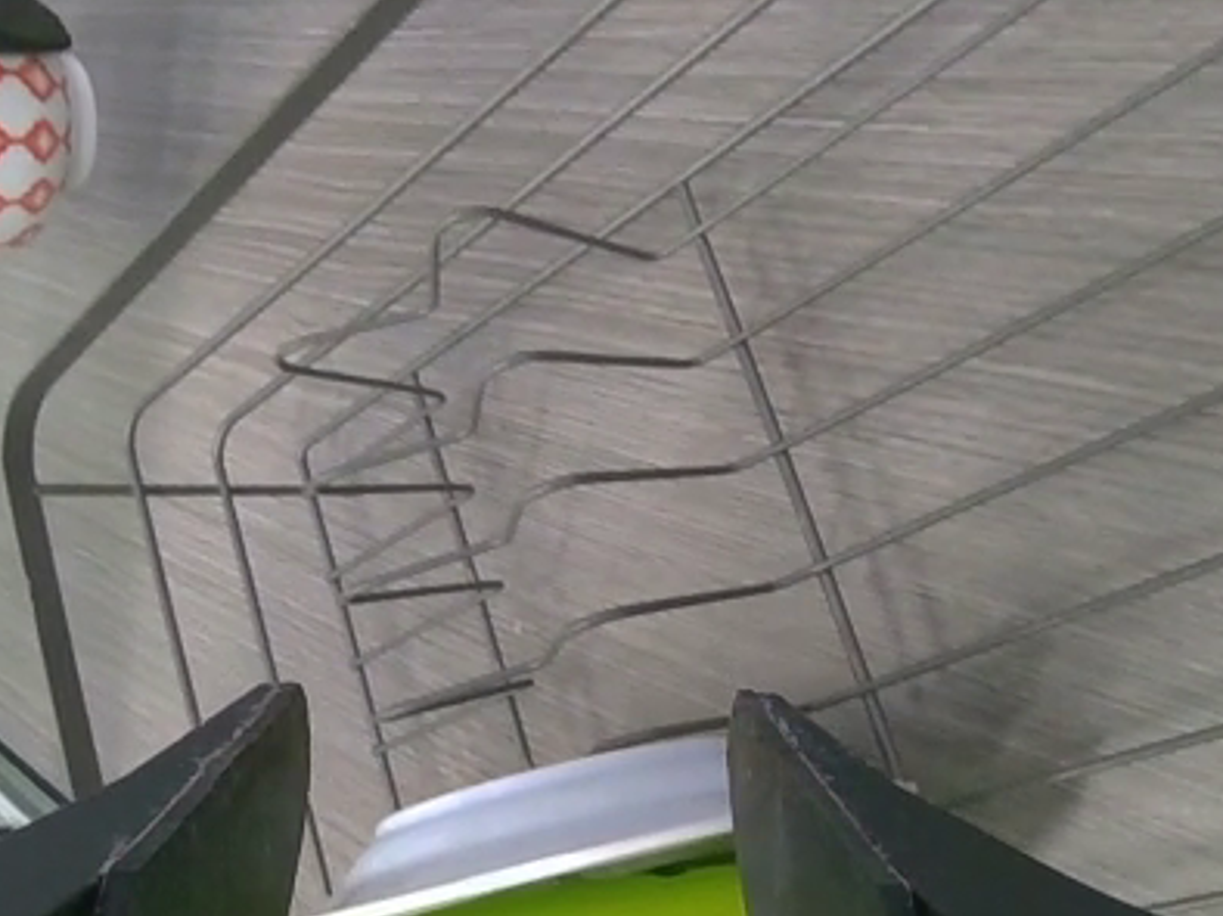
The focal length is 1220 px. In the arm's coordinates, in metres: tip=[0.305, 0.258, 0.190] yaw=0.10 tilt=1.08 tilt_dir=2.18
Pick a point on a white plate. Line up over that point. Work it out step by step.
White plate: at (516, 824)
Going straight down, the gripper lands at: (1029, 652)
Offset right in the image ≈ -0.048 m
Offset up in the image ≈ -0.028 m
Image right, in the arm's axes = (cos(yaw), sin(yaw)) = (cos(0.10), sin(0.10)) = (0.995, 0.100)
Image up, in the arm's axes = (-sin(yaw), cos(yaw)) = (-0.100, 0.995)
Move = offset right · image right + offset up · image up = -0.048 · (0.995, 0.100) + (-0.028) · (-0.100, 0.995) = (-0.045, -0.033) m
Target = tip + move = (0.305, 0.258) + (-0.045, -0.033) = (0.260, 0.225) m
Length of the move = √((-0.045)² + (-0.033)²) = 0.056 m
Lined up already (within 0.02 m)? 0.056 ≥ 0.02, so no
